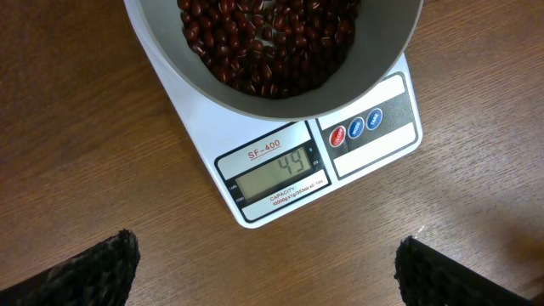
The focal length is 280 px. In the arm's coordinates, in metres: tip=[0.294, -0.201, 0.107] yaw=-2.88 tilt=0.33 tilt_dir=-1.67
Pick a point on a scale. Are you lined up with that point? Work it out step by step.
Scale: at (278, 162)
Where the gripper would land: (254, 181)
Gap right in the image ~ 0.016 m
Gap up in the image ~ 0.013 m
Image right, in the arm's axes = (cos(yaw), sin(yaw)) = (cos(-2.88), sin(-2.88)) = (-0.966, -0.259)
Image up, in the arm's axes = (-sin(yaw), cos(yaw)) = (0.259, -0.966)
Move = gap right * image right + gap up * image up = 0.016 * (-0.966, -0.259) + 0.013 * (0.259, -0.966) = (-0.012, -0.017) m
Target = tip + move = (0.294, -0.201) + (-0.012, -0.017) = (0.282, -0.218) m
Length of the move = sqrt((-0.012)**2 + (-0.017)**2) = 0.021 m
Lined up (within 0.02 m)? 0.021 >= 0.02, so no
